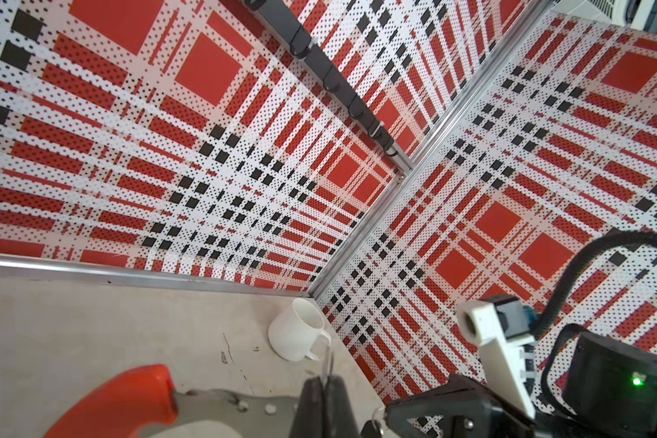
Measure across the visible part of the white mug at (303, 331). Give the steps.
Actual span: about 11.4 cm
Edges: (280, 355), (322, 313)
Apparent span = sqrt((322 - 280)^2 + (355 - 313)^2) = 59 px
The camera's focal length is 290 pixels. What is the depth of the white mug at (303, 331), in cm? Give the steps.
Distance = focal length * actual span / apparent span = 290 * 11.4 / 59 = 56.0 cm
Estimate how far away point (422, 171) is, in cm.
80.6
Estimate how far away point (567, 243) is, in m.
0.597
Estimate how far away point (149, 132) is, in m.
0.419
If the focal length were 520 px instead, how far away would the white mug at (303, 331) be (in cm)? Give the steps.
Distance = focal length * actual span / apparent span = 520 * 11.4 / 59 = 100.5 cm
